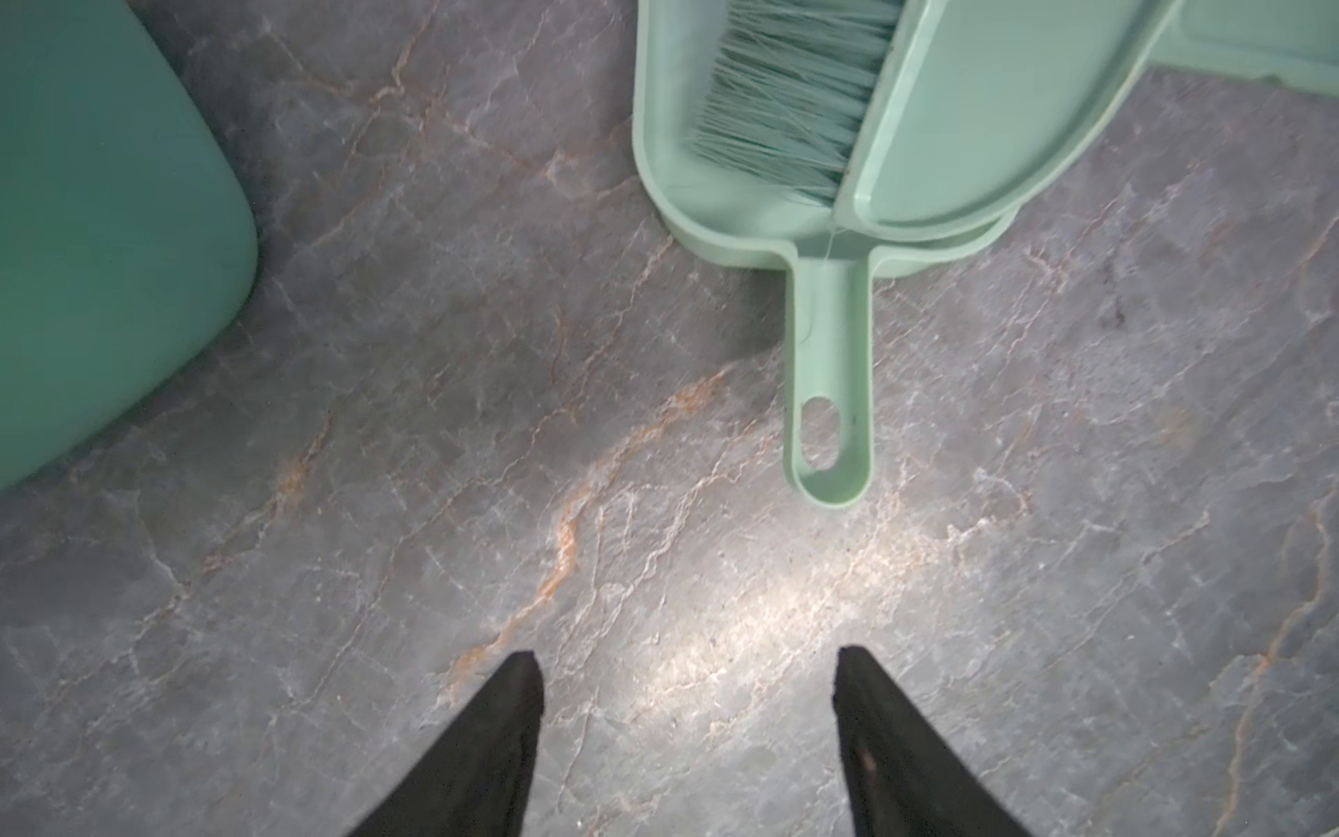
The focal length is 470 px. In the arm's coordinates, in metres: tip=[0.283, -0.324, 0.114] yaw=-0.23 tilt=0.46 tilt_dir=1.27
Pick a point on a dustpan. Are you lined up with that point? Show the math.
Dustpan: pixel (830, 363)
Spot straight below the gripper: (664, 542)
Error right in the picture ≈ 0.057 m
Error up in the picture ≈ 0.066 m
Picture right, in the arm's axes = (cos(yaw), sin(yaw)) = (cos(-0.23), sin(-0.23)) = (0.974, -0.228)
Picture up, in the arm's axes = (-sin(yaw), cos(yaw)) = (0.228, 0.974)
Move = error right · picture right + error up · picture up = 0.057 · (0.974, -0.228) + 0.066 · (0.228, 0.974) = (0.071, 0.051) m
New position = tip + move = (0.283, -0.324) + (0.071, 0.051) = (0.354, -0.273) m
Distance to move = √(0.071² + 0.051²) = 0.087 m
Lined up (within 0.02 m)? 0.087 ≥ 0.02, so no
